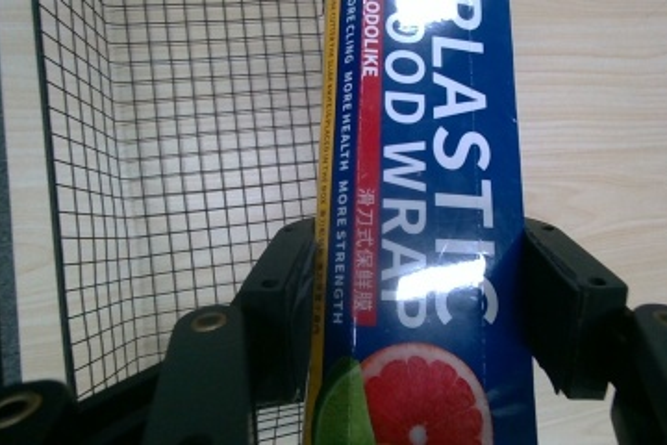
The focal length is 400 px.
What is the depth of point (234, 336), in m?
0.063
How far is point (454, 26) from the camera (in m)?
0.106
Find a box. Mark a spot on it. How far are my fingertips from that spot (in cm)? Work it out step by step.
Where the fingertips would meet: pixel (410, 249), depth ≈ 11.4 cm
Box: pixel (421, 358), depth ≈ 8.0 cm
Forward = object depth - fingertip depth = 8.0 - 11.4 = -3.4 cm
Right of the fingertips ≈ -0.1 cm
Down from the fingertips ≈ 2.0 cm
Straight-line distance = sqrt(forward^2 + right^2 + down^2) = sqrt((-3.4)^2 + (-0.1)^2 + 2.0^2) = 3.9 cm
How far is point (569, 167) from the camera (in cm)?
31.9
